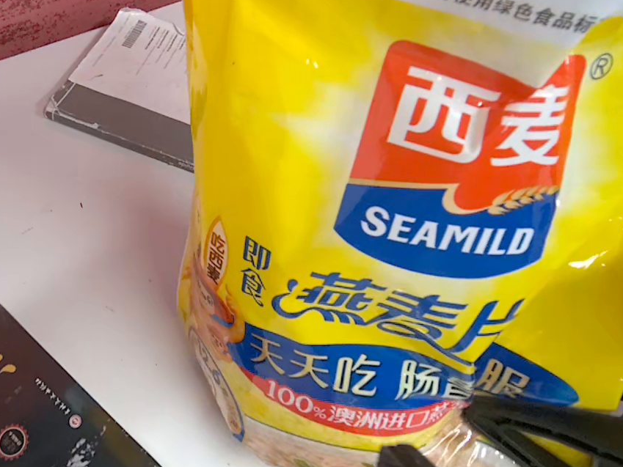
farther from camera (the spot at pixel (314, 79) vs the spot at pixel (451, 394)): The spot at pixel (451, 394).
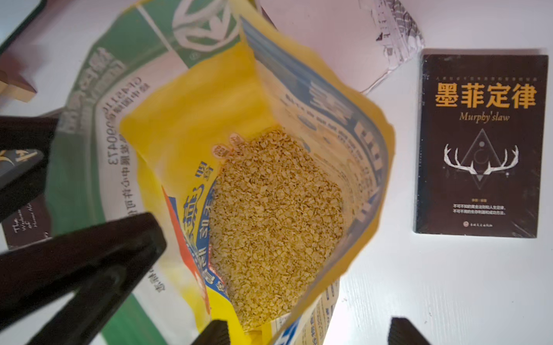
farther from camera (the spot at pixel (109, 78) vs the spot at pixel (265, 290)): The spot at pixel (265, 290).
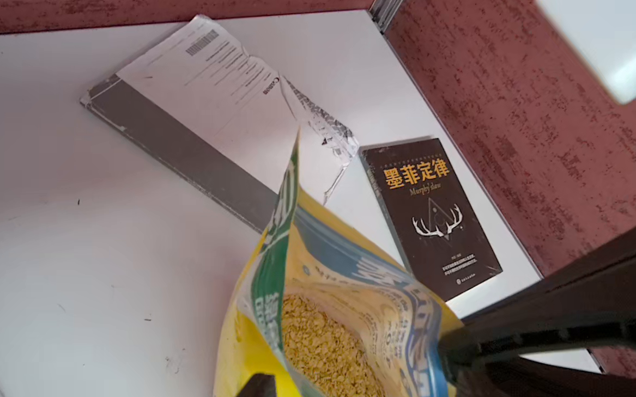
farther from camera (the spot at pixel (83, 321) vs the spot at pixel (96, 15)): The spot at pixel (96, 15).
